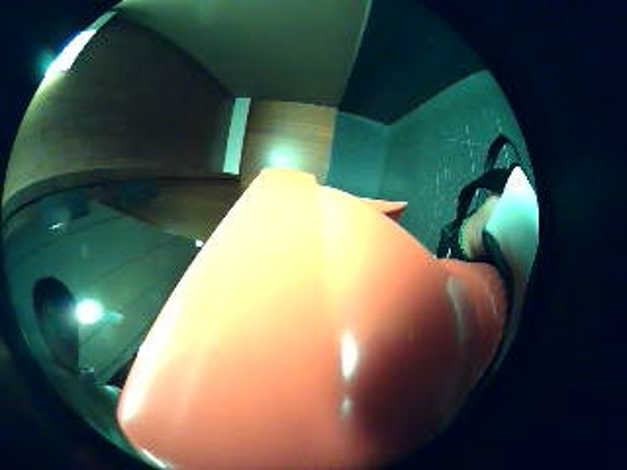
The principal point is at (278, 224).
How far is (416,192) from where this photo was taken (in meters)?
0.26
